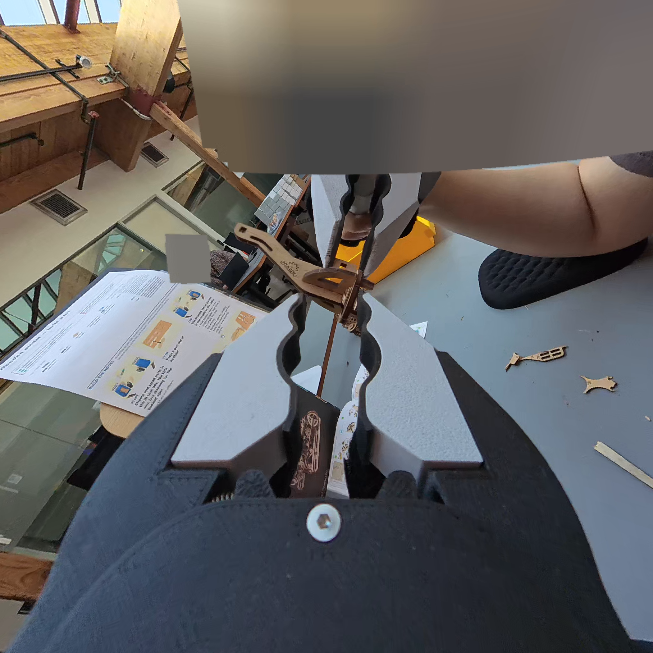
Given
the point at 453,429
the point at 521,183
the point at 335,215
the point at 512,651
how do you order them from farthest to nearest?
1. the point at 521,183
2. the point at 335,215
3. the point at 453,429
4. the point at 512,651

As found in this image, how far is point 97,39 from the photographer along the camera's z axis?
3.852m

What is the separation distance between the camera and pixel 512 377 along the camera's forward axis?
35.3 cm

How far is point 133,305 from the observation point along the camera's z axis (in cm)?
57.1

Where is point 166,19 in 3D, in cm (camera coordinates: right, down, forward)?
(-185.9, -357.4, 333.5)

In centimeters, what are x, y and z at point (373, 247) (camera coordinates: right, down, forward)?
(2.6, -4.4, 15.8)

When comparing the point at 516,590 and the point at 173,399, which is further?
the point at 173,399

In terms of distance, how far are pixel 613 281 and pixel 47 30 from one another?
19.271ft

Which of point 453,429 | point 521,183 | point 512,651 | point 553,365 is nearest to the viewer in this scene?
point 512,651

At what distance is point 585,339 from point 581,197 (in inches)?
5.95

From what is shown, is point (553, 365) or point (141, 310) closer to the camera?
point (553, 365)

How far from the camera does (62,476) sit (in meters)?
3.274

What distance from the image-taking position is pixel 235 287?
2807mm

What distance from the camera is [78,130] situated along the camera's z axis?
13.361ft

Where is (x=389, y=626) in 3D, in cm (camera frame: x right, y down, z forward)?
(0.9, 4.1, 4.0)

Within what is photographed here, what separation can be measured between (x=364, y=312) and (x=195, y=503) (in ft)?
0.276

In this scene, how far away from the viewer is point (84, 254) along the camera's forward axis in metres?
4.029

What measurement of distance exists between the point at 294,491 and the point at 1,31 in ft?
17.299

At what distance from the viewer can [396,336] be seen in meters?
0.101

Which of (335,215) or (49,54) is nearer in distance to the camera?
(335,215)

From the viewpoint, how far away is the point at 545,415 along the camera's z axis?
0.305m

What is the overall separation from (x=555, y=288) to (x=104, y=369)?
68.5 centimetres

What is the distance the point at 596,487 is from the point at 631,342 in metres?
0.147
